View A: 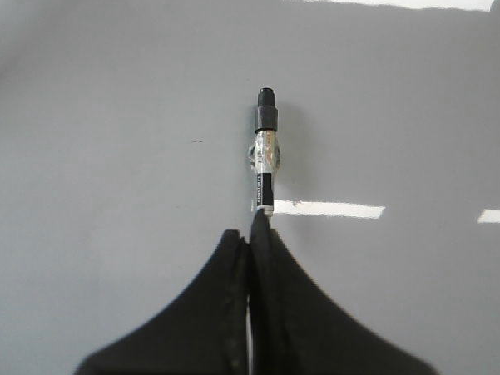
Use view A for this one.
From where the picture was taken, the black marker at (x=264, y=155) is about 37 cm away.
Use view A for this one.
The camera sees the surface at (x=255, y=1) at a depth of 40 cm.
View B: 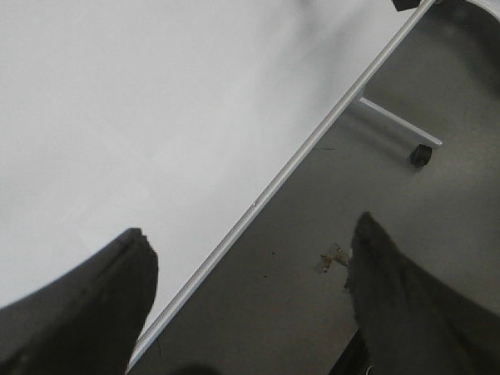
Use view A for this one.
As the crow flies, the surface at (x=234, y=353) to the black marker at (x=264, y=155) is 31 cm.
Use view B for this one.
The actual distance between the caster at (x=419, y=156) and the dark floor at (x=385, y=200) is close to 18 cm.
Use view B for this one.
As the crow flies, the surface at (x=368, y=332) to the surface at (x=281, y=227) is 111 cm.
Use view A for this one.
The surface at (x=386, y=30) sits 41 cm from the camera.
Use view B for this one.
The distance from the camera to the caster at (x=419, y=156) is 125 cm.
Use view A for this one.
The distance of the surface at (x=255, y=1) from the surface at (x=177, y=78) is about 11 cm.
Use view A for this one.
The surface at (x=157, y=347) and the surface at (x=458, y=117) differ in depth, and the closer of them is the surface at (x=157, y=347).
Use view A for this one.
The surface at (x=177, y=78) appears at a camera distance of 38 cm.
